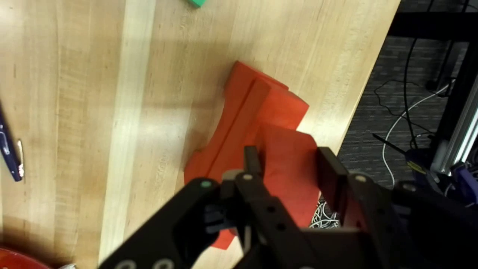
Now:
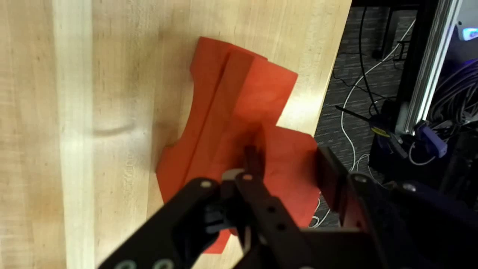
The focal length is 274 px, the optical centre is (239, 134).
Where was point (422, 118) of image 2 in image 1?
[461, 160]
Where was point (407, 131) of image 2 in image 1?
[443, 171]
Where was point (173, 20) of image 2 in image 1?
[215, 45]
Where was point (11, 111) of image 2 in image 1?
[80, 105]
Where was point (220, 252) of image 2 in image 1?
[225, 250]
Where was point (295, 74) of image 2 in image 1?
[306, 105]
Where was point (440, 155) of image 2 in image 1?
[476, 201]
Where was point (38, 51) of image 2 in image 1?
[107, 61]
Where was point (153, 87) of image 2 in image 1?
[191, 99]
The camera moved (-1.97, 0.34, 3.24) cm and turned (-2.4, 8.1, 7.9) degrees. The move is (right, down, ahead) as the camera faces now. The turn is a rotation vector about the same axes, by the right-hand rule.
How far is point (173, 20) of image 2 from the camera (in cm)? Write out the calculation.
Same point in image 1: (215, 45)
Lens distortion: small
Without the rotation = (215, 45) rotated by (2.4, -8.1, -7.9) degrees = (161, 37)
Parallax in y = 37 − 20 = 17 px
Pixels from centre = 37 − 134 = -97 px
Depth = (focal length × move down − pixels from centre × move ahead) / parallax = (274 × 0.34 − (-97) × 3.24) / 17 = (93.16 − (-314.28)) / 17 = 407.44 / 17 = 24.0 cm
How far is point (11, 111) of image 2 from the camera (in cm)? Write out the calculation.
Same point in image 1: (80, 105)
Lens distortion: small
Without the rotation = (80, 105) rotated by (2.4, -8.1, -7.9) degrees = (19, 117)
Parallax in x = 19 − 11 = 8 px, too small to triangulate
Depth by eye ≈ 22.1 cm
